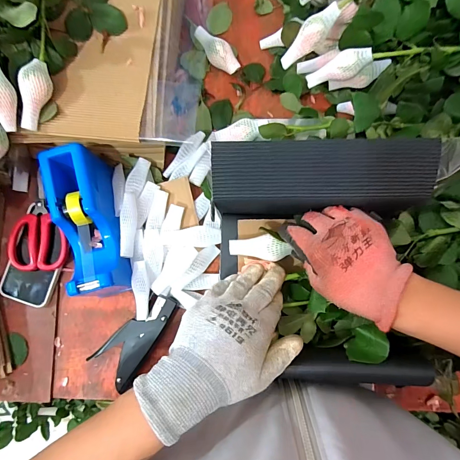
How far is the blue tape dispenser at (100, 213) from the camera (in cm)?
41.5
